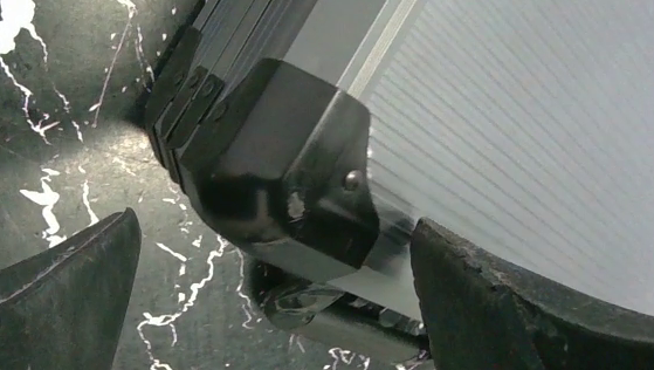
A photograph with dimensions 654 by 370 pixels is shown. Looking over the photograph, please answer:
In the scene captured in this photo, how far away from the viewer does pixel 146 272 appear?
0.226 metres

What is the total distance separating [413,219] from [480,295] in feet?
0.173

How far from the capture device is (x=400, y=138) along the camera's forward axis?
0.137m

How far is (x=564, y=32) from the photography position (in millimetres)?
158

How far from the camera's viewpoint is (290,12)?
0.438ft

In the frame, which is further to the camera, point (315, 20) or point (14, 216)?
point (14, 216)

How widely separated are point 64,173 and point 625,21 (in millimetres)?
209

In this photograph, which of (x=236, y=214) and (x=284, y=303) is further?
(x=284, y=303)

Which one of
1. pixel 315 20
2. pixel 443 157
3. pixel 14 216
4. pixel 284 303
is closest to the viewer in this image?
pixel 315 20

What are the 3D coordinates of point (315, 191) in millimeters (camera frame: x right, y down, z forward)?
(-3, 1, 126)

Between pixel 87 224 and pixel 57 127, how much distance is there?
0.043m

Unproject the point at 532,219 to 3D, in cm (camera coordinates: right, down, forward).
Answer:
(7.1, 1.2, 18.4)

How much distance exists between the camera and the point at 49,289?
0.086 meters

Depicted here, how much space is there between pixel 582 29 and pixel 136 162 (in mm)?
169

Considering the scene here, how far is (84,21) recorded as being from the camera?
17.5 centimetres

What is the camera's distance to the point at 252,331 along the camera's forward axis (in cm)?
27.1

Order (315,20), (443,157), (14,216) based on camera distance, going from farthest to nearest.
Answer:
(14,216) > (443,157) > (315,20)

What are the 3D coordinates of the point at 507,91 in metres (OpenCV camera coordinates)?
(0.053, -0.028, 0.153)

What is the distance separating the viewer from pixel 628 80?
0.186m

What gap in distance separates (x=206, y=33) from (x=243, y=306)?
14.7 centimetres

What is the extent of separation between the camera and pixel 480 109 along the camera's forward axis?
0.492ft

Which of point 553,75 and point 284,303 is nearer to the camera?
point 553,75
